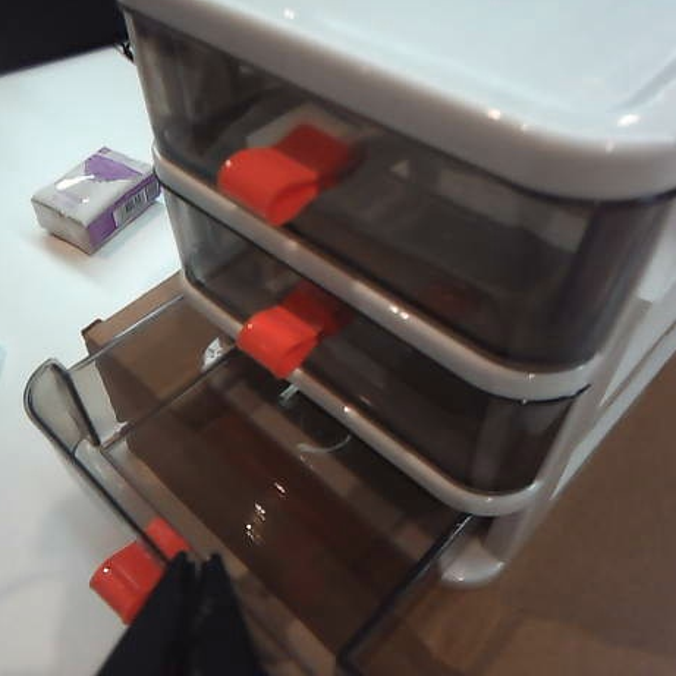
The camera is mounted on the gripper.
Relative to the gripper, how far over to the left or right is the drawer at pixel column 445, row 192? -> Right by 4.0 cm.
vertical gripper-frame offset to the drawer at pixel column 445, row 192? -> Up by 4.0 cm.
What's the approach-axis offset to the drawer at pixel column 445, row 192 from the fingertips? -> ~5.0 cm.
